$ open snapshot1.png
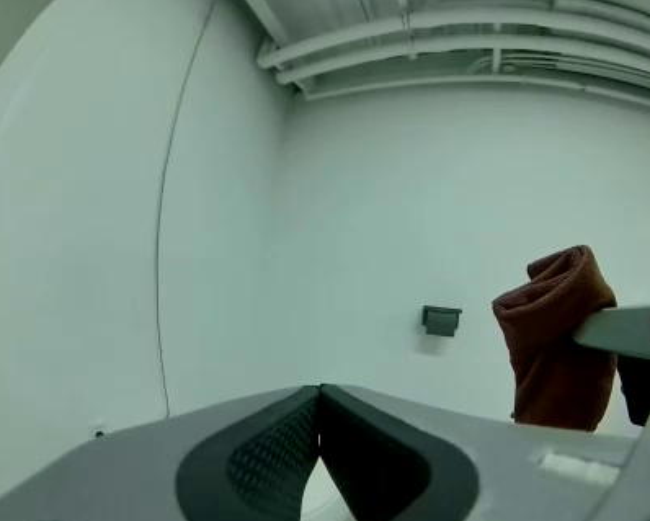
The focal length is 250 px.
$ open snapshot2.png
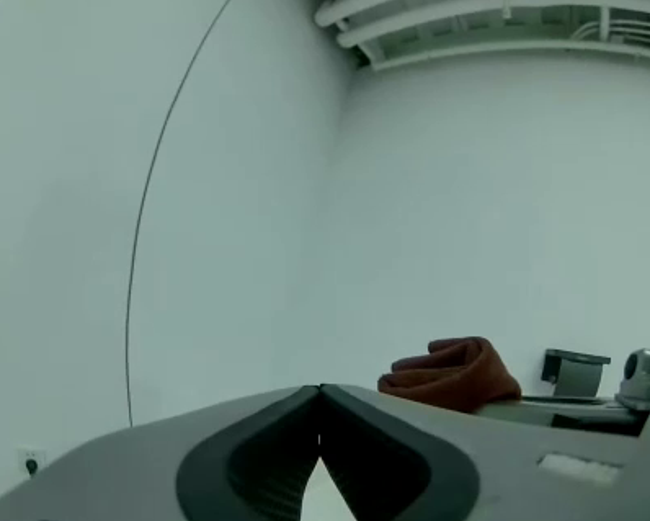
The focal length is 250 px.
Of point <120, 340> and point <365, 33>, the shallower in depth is point <120, 340>.
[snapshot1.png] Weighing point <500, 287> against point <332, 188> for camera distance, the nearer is point <500, 287>.
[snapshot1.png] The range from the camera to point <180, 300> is 1.05 meters.
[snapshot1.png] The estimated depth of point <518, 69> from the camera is 1.06 meters.
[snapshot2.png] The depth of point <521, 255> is 0.71 meters.
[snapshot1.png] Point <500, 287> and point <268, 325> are 1.32 meters apart.
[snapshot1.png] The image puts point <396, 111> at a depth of 1.42 meters.
